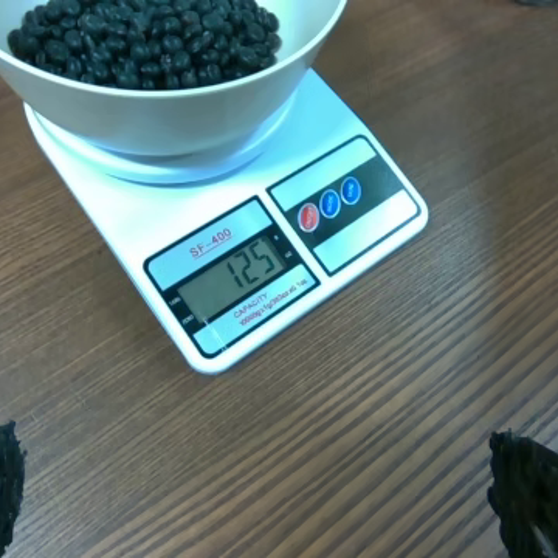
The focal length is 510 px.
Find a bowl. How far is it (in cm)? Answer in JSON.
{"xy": [137, 123], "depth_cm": 18.6}
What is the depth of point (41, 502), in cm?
21.4
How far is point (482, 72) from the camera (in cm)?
33.8
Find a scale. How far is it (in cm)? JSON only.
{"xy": [244, 227], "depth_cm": 24.8}
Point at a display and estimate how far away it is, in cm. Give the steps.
Location: (244, 272)
Edge pixels: (189, 306), (276, 250)
Size in pixels = √((276 - 189)² + (306 - 250)²) = 103 px
Real size ≈ 5.1 cm
Distance = focal length · real size / size in pixels = 510 · 5.1 / 103 = 25.3 cm
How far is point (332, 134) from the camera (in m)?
0.273
